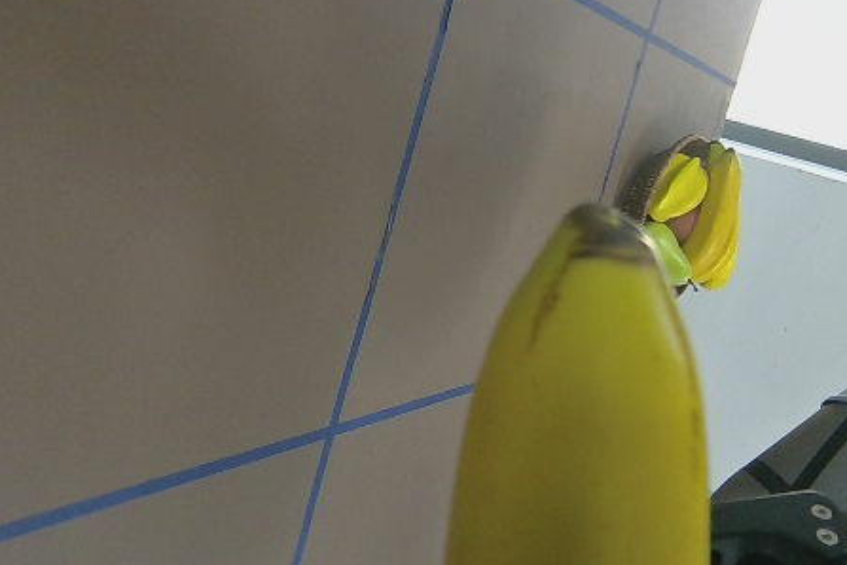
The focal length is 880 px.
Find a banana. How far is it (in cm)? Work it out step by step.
Position in the image: (582, 490)
Endpoints: (468, 422), (703, 422)
Size in the image = 703 - 468 = 235 px
Physical size ≈ 3.5 cm
Depth = focal length * physical size / size in the image = 880 * 3.5 / 235 = 13.1 cm
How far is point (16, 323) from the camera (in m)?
0.434
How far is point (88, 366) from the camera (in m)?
0.478
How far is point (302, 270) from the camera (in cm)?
60.7
